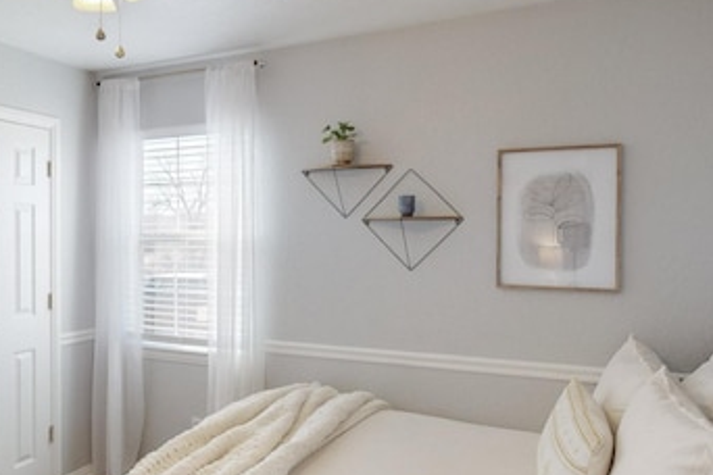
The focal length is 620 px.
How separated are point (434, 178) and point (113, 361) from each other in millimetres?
2185

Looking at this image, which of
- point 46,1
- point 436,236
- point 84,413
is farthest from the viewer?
point 84,413

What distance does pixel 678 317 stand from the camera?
2.79 meters

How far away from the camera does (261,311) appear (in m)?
3.44

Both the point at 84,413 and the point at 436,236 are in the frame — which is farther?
the point at 84,413

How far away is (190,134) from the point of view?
3634mm

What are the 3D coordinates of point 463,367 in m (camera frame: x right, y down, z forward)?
(0.50, 0.63, 3.07)

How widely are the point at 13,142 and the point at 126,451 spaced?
6.44 ft

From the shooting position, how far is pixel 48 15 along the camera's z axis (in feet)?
9.10

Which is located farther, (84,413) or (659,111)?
(84,413)

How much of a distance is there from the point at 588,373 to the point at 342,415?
1.10m

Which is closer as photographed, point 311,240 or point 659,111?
point 659,111

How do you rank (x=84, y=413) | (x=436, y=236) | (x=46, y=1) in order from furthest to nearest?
(x=84, y=413), (x=436, y=236), (x=46, y=1)

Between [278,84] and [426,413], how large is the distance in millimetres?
1927

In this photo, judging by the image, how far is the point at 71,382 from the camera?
3.61m

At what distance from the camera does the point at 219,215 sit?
3.42 metres

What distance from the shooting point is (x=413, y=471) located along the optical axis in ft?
7.44

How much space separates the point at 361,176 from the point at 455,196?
1.65ft

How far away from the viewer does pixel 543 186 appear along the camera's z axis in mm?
2949

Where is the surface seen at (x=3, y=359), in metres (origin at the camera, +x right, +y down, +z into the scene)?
(-1.94, 0.67, 3.14)

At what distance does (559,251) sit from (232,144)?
1.77 meters

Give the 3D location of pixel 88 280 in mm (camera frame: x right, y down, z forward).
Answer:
(-1717, 274, 3746)

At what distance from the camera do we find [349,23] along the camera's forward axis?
3.12 meters
